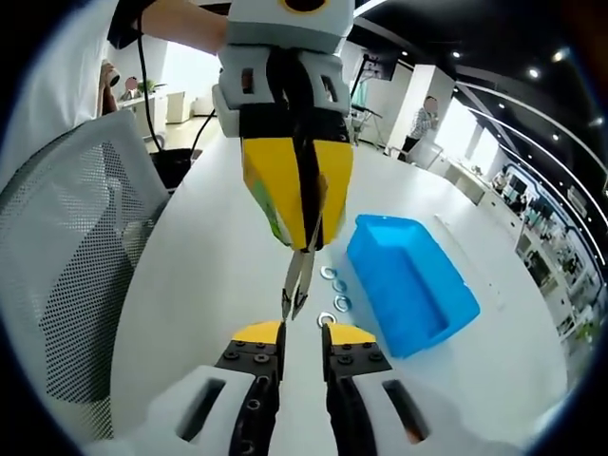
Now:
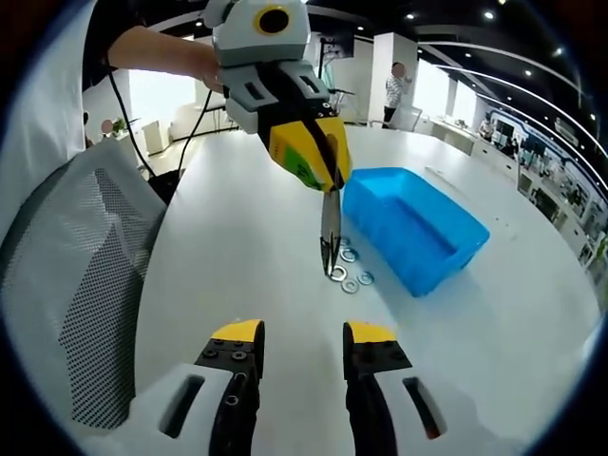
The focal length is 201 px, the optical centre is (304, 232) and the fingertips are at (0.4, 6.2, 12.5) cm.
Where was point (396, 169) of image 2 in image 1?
[409, 221]
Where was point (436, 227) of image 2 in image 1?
[433, 292]
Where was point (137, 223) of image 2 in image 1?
[135, 204]
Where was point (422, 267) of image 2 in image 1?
[410, 337]
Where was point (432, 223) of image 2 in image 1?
[431, 288]
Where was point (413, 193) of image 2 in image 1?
[419, 249]
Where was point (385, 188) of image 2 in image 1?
[392, 238]
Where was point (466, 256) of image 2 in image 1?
[455, 329]
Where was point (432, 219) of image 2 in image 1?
[431, 284]
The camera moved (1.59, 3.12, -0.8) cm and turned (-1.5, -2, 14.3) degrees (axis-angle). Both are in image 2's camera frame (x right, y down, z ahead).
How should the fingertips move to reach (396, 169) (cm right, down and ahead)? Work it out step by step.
Match in image 1: (409, 221)
Lens distortion: too large to triangulate
Depth by eye ≈ 26.4 cm
Right of the camera ≈ 13.5 cm
Down from the camera ≈ -9.2 cm
Offset = (right, down, depth) − fingertips = (13.5, -9.2, 26.4) − (0.4, 6.2, 12.5) = (13.1, -15.4, 13.9) cm
Between the fingers? no
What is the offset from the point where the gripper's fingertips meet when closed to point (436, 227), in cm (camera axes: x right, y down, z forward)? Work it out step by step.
Match in image 1: (433, 292)
Lens distortion: too large to triangulate
Depth by eye ≈ 23.1 cm
Right of the camera ≈ 17.8 cm
Down from the camera ≈ -0.6 cm
Offset = (right, down, depth) − fingertips = (17.8, -0.6, 23.1) − (0.4, 6.2, 12.5) = (17.4, -6.8, 10.6) cm
Between the fingers? no
